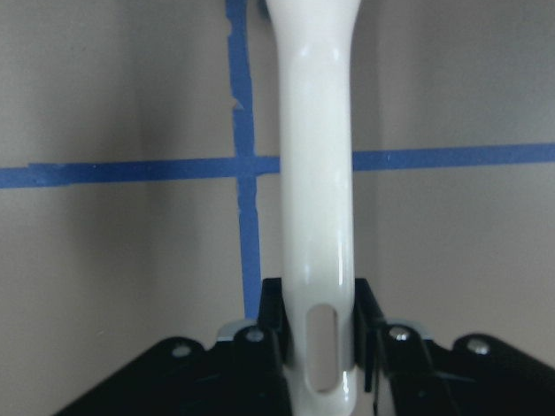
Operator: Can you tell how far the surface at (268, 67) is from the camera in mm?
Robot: Roughly 192 millimeters from the viewpoint.
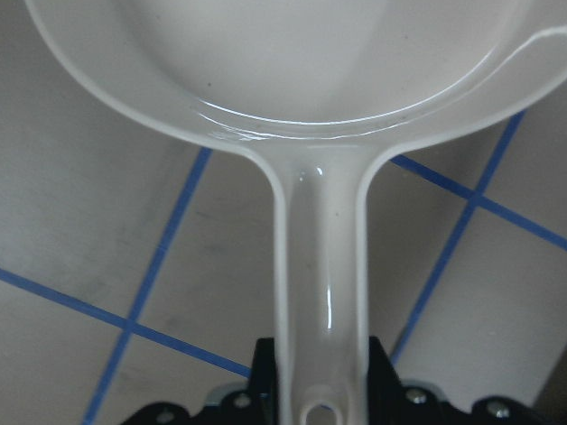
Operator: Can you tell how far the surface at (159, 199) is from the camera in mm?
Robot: Roughly 336 millimeters from the viewpoint.
